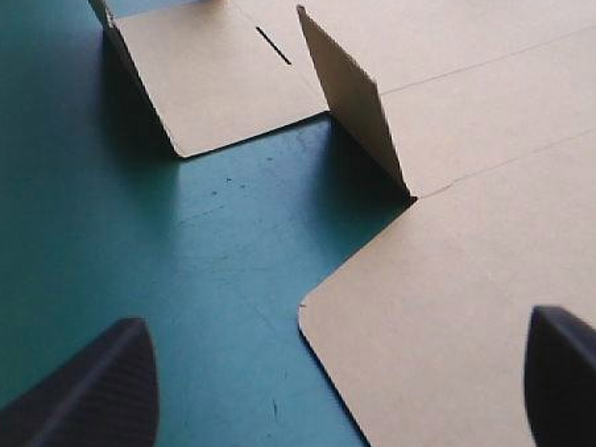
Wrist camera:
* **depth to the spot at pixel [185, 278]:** 33.1 centimeters
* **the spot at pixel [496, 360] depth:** 29.3 centimeters
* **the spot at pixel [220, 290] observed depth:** 32.5 centimeters
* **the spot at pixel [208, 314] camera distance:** 31.5 centimeters
